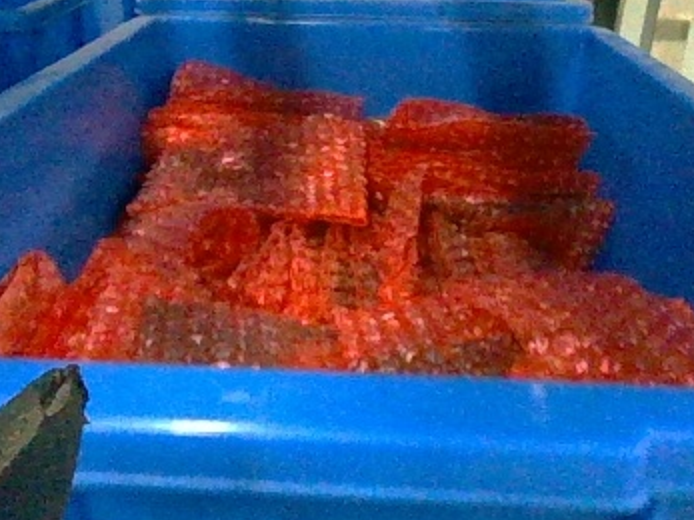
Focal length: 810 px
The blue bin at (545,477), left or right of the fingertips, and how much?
3.3 centimetres to the right
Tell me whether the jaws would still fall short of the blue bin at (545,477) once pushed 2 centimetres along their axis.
Yes
